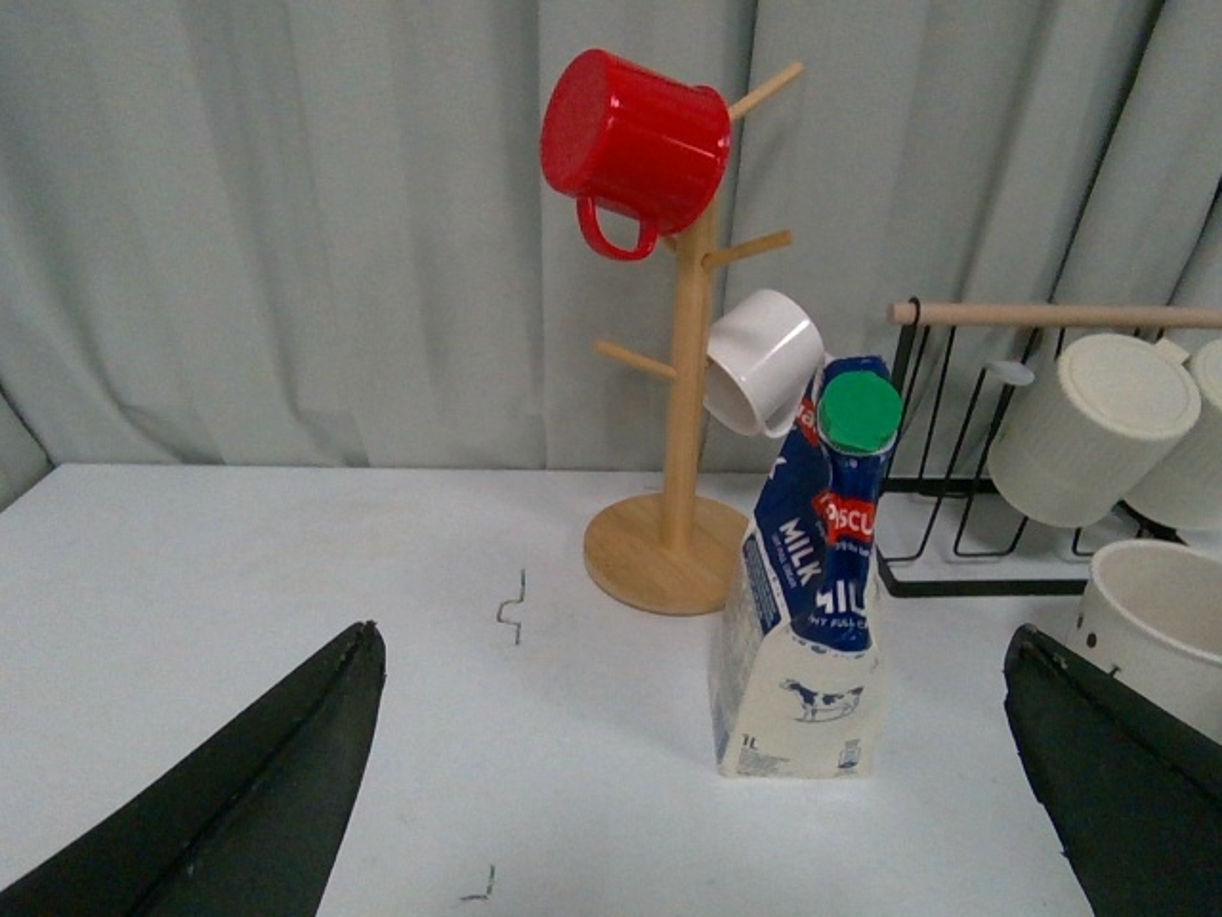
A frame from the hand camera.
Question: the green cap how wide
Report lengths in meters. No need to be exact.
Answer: roughly 0.03m

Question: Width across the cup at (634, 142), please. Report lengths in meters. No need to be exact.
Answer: roughly 0.09m

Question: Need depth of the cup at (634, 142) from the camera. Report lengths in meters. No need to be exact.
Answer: roughly 0.34m

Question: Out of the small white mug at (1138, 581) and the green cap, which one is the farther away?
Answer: the small white mug

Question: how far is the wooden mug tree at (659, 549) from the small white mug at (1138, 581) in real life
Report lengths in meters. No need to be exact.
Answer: roughly 0.28m

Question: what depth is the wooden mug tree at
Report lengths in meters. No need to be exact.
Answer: roughly 0.52m

